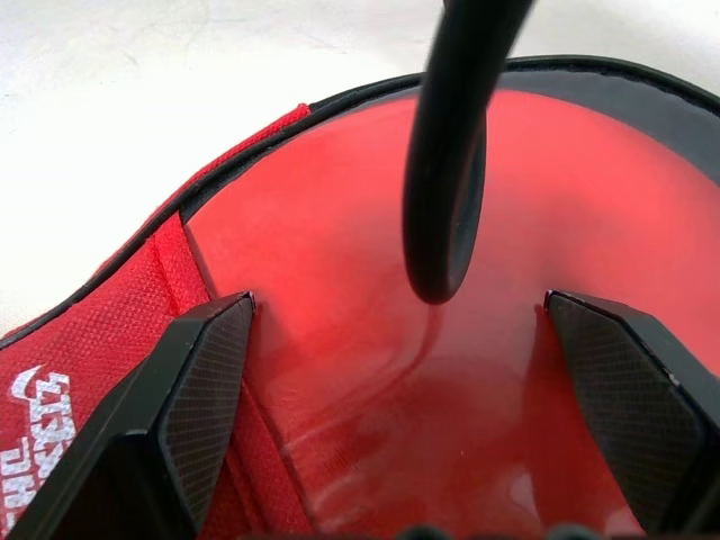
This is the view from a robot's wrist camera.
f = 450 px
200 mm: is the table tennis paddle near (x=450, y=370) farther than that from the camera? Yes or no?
No
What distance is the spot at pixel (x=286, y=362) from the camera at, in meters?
The camera is 0.098 m from the spot at pixel (x=286, y=362).
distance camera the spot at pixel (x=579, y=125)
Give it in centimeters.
11.7 cm or so.
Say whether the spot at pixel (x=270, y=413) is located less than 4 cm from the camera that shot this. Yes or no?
No
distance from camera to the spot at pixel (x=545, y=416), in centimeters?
Around 9.2 cm.
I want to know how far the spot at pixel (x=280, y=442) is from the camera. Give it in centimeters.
Its depth is about 9.0 cm.
